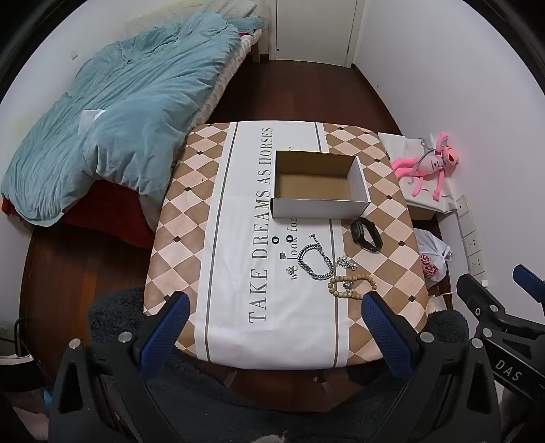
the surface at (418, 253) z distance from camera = 37.5 centimetres
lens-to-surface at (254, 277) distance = 36.3 centimetres
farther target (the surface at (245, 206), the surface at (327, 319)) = the surface at (245, 206)
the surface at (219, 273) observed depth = 36.5 centimetres
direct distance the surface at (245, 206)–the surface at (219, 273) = 14.5 centimetres
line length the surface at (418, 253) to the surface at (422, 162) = 65.1 centimetres
